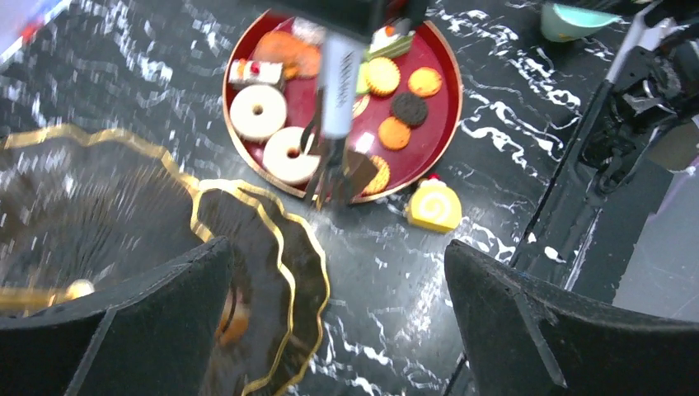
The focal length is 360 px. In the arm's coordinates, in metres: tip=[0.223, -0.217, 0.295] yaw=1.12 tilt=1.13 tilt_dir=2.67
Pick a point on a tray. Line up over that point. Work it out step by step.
Tray: at (432, 115)
Going straight down, the gripper lands at: (331, 276)
Error right in the picture ≈ 0.130 m
Error up in the picture ≈ 0.207 m
Picture right, in the arm's axes = (cos(yaw), sin(yaw)) = (cos(1.12), sin(1.12)) = (0.436, 0.900)
Picture up, in the arm's axes = (-sin(yaw), cos(yaw)) = (-0.900, 0.436)
Move = error right × picture right + error up × picture up = 0.130 × (0.436, 0.900) + 0.207 × (-0.900, 0.436) = (-0.130, 0.207) m
Target = tip + move = (0.223, -0.217) + (-0.130, 0.207) = (0.093, -0.010) m
Distance to move = √((-0.130)² + 0.207²) = 0.244 m
Lined up to begin with (within 0.02 m)? 0.244 ≥ 0.02, so no
